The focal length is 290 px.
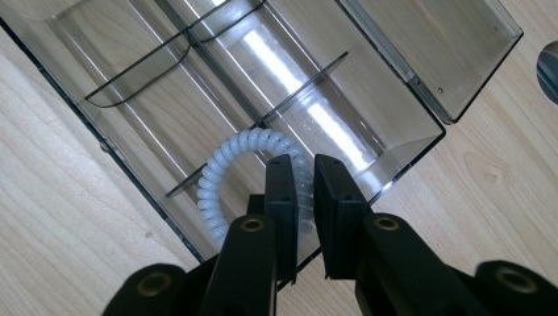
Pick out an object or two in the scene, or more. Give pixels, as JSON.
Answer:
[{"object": "clear hinged lid", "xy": [454, 53]}]

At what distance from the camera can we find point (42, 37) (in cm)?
15.6

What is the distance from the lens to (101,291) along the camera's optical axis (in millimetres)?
149

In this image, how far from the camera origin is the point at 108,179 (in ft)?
0.506

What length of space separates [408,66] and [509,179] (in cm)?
12.3

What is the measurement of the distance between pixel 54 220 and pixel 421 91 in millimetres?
197

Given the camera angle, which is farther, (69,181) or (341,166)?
(69,181)

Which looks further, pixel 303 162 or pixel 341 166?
pixel 303 162

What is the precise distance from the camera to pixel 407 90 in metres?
0.136

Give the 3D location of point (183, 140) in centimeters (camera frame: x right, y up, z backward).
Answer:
(-5.4, 1.0, -16.1)

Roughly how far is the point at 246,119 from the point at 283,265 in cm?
10.6

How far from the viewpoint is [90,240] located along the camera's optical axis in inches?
5.91

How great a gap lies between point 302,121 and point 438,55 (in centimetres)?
10.5

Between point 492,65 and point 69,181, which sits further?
point 492,65

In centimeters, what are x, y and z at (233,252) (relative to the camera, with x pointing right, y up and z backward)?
(-1.0, -2.0, -6.1)

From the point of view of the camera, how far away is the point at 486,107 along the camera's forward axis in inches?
7.53

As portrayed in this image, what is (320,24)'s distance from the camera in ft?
0.584

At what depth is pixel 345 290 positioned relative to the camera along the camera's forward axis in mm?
167
